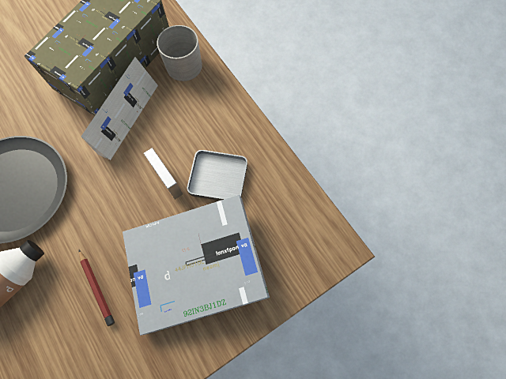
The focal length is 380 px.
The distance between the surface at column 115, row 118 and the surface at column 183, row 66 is 13.7 cm.
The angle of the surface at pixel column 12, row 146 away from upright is 65 deg.
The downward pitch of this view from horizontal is 71 deg.
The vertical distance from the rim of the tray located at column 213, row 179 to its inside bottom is 1.0 cm.
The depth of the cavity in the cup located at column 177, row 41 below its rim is 5.7 cm.
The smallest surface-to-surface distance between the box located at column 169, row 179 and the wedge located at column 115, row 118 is 6.7 cm.
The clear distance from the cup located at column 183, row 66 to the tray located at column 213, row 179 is 14.1 cm.
